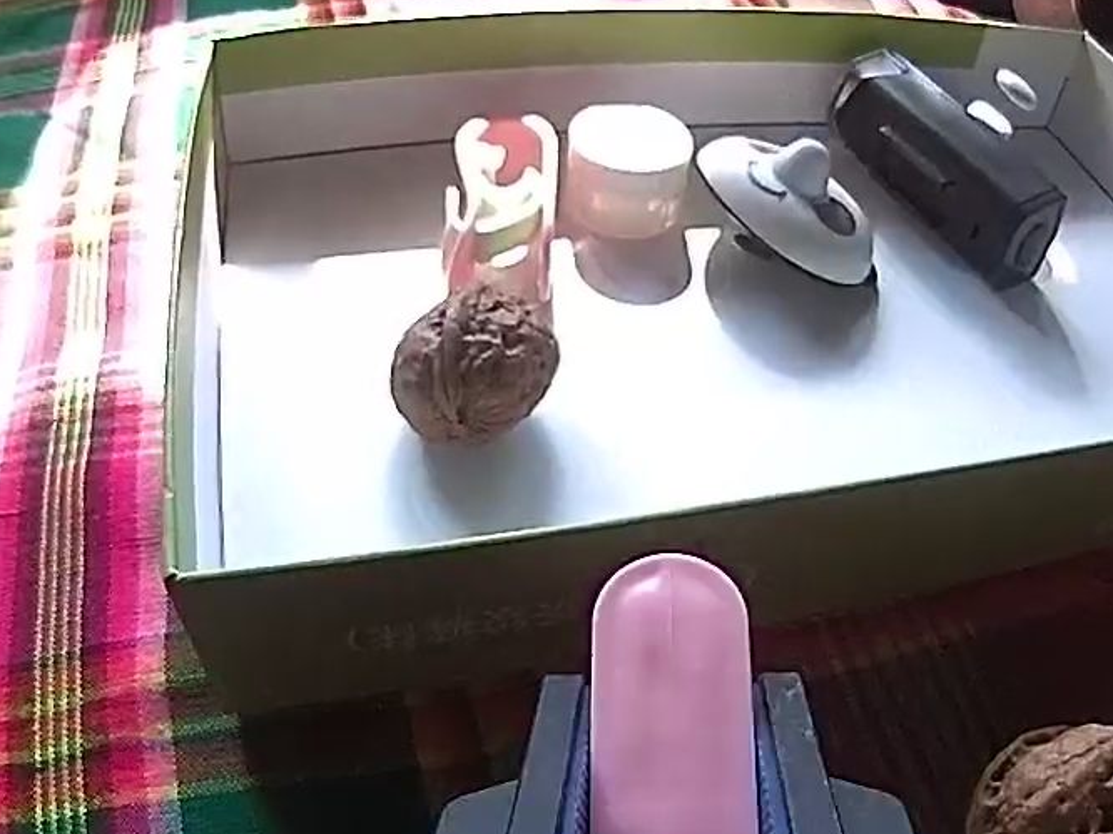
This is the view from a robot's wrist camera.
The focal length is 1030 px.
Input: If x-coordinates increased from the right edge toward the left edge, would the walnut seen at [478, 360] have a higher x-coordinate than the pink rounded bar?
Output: yes
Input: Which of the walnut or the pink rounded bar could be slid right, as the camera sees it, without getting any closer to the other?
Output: the pink rounded bar
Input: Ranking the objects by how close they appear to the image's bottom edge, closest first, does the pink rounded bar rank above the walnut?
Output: yes
